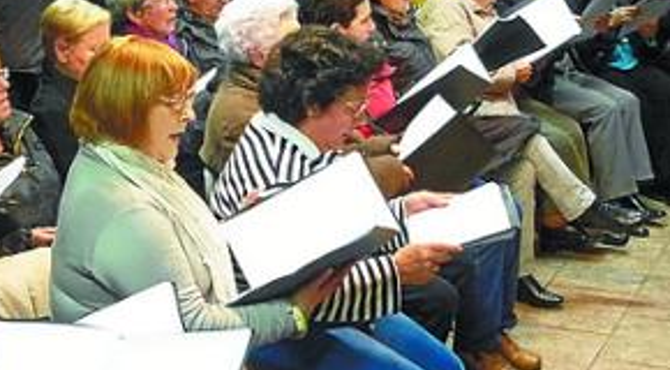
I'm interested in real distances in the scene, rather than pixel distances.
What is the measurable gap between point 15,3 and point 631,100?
2.98 meters

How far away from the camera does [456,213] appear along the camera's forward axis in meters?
3.36

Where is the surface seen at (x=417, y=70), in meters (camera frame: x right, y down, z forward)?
(0.29, -0.41, 5.03)

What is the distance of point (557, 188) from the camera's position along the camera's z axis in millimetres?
5325

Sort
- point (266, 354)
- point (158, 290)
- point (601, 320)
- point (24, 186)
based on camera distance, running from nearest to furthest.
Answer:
point (158, 290) → point (266, 354) → point (24, 186) → point (601, 320)

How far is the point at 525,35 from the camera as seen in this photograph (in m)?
4.69

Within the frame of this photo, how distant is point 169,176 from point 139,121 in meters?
0.13

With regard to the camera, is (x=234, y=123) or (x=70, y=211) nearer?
(x=70, y=211)

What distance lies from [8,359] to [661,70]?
524 centimetres

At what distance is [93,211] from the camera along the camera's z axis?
103 inches

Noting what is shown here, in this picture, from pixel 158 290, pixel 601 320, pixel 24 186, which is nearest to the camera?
pixel 158 290

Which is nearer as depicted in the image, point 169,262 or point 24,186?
point 169,262

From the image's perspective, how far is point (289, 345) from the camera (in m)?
3.06

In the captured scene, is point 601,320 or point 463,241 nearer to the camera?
point 463,241

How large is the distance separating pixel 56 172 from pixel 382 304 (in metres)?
1.26

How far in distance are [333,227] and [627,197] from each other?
3819mm

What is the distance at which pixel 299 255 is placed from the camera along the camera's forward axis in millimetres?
2671

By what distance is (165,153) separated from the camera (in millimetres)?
2758

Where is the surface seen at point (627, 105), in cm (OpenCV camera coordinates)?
(126, -35, 617)

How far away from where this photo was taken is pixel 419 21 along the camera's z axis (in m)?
5.44

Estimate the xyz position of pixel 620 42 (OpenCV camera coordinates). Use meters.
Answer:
(1.32, -0.67, 6.62)

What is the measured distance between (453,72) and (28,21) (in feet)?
4.55

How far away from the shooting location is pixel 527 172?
533 cm
